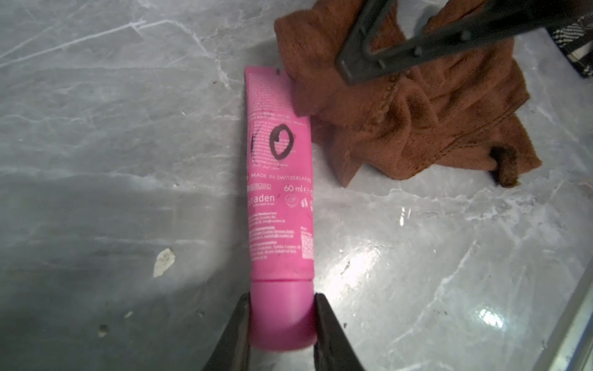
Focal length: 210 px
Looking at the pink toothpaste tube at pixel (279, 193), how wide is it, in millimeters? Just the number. 32
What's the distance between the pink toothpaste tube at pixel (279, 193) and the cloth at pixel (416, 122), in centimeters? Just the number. 11
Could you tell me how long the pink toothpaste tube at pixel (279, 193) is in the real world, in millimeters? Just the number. 133
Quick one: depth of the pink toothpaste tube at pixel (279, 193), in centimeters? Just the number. 10
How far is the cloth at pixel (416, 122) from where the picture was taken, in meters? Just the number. 0.15
